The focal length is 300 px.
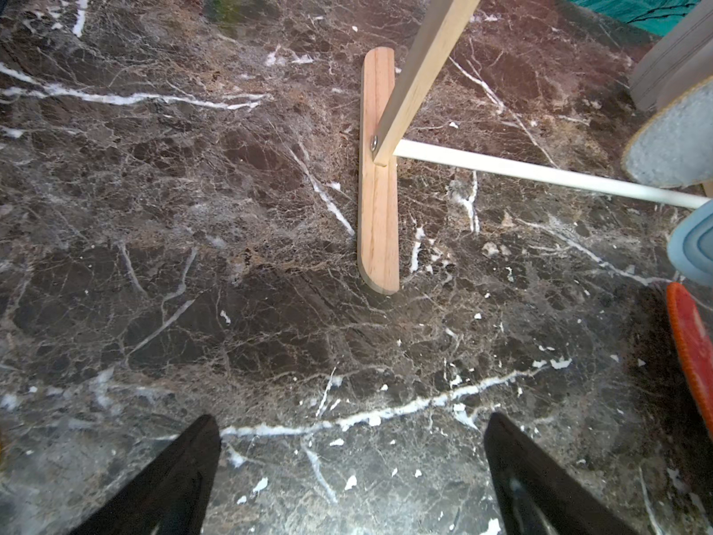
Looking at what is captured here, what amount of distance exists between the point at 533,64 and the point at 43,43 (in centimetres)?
47.2

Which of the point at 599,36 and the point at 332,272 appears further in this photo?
the point at 599,36

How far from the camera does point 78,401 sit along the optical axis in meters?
0.166

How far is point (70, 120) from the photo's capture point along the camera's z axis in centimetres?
20.5

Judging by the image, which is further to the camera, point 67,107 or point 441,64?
point 67,107

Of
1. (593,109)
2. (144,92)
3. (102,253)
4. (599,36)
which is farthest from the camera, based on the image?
(599,36)

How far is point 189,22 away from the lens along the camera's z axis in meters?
0.252

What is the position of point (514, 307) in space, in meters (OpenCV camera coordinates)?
(0.132, 0.031, 0.256)

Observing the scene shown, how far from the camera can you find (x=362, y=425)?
0.201 meters

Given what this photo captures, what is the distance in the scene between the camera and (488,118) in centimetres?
31.2

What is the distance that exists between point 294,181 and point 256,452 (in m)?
0.177

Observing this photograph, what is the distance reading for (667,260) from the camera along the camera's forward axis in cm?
31.9

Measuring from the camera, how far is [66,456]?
15.8 cm

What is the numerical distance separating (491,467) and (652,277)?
0.332 meters

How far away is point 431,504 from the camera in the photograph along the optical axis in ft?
0.651

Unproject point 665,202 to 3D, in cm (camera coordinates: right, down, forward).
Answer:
(31.7, -6.3, 31.6)

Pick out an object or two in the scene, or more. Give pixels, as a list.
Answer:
- light grey insole (706, 134)

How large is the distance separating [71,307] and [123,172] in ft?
0.296
